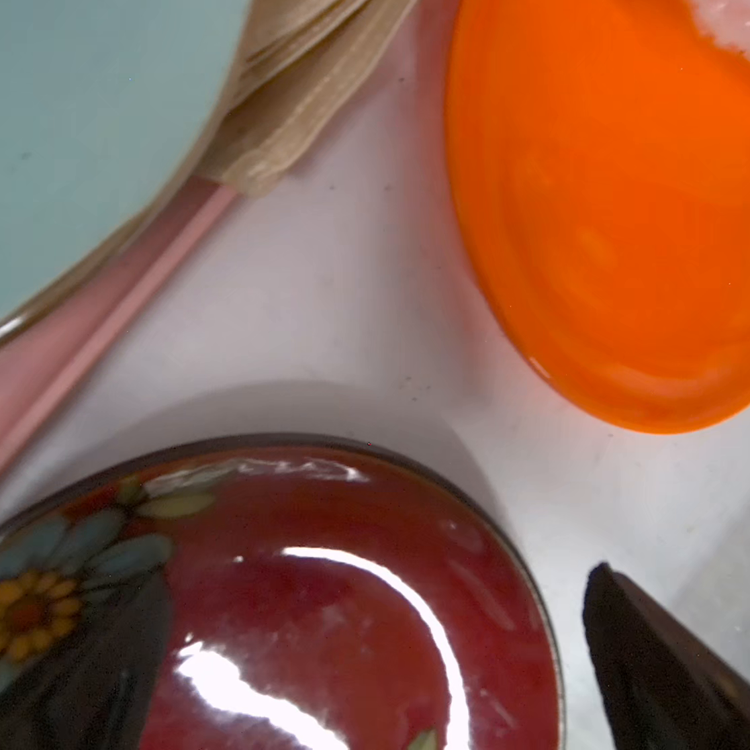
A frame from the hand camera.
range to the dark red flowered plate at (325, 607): 107 mm
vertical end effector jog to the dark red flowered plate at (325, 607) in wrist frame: 14 mm down
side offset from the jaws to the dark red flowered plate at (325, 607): 12 mm left
